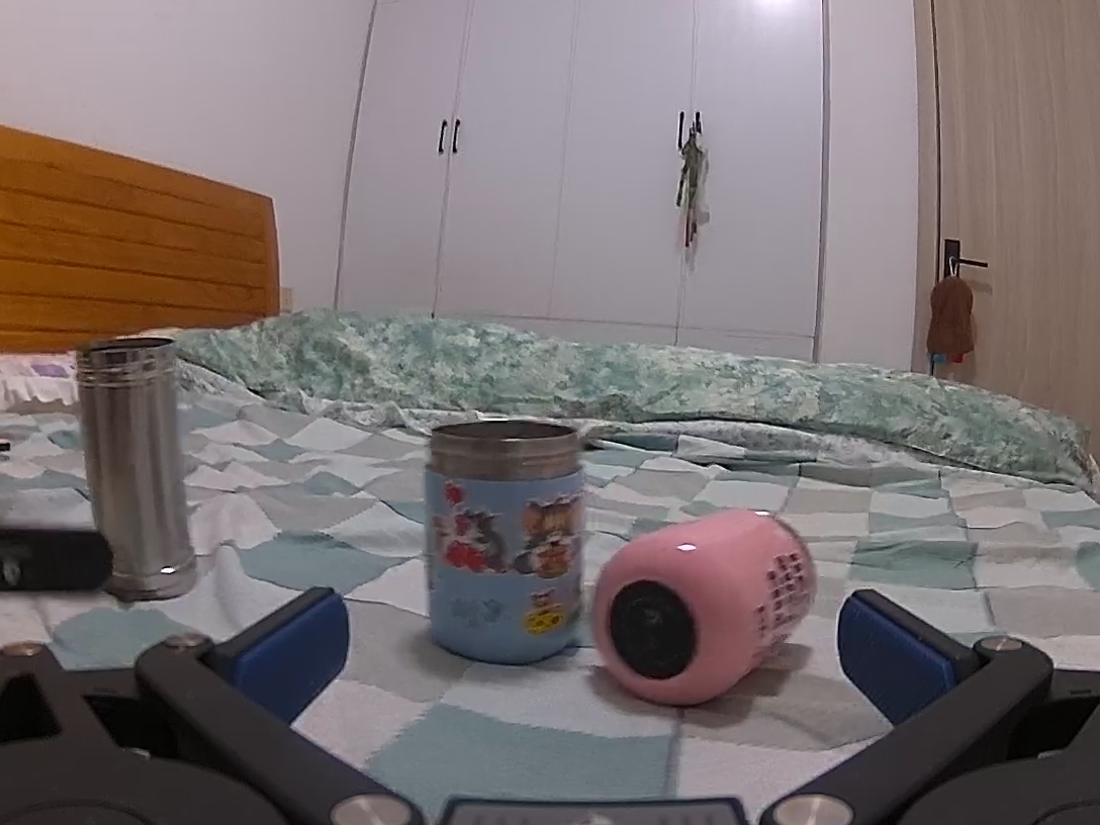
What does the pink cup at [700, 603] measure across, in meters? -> 0.080 m wide.
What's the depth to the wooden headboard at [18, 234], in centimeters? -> 131.1 cm, roughly.
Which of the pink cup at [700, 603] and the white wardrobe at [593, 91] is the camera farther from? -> Farther: the white wardrobe
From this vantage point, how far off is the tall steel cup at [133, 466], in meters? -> 0.370 m from the camera.
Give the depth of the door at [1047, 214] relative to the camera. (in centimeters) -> That's 202.8 cm.
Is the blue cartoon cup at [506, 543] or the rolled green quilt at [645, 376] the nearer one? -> That's the blue cartoon cup.
